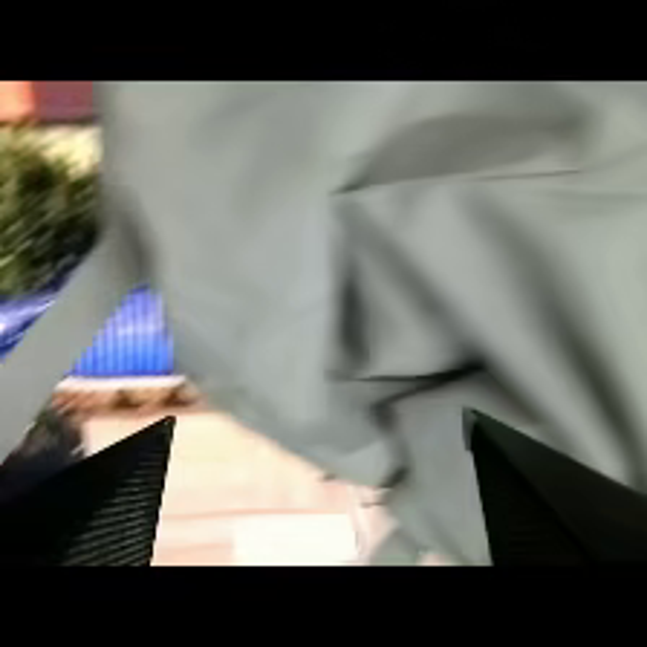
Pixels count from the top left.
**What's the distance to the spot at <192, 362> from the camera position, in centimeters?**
About 26.1 centimeters.

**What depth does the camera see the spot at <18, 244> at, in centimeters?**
About 24.3 centimeters.

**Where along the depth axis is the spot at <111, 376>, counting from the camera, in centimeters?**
About 25.8 centimeters.

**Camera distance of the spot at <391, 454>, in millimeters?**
About 281 millimeters.

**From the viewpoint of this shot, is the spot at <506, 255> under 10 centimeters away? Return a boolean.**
False

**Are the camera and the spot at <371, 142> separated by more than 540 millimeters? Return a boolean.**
False

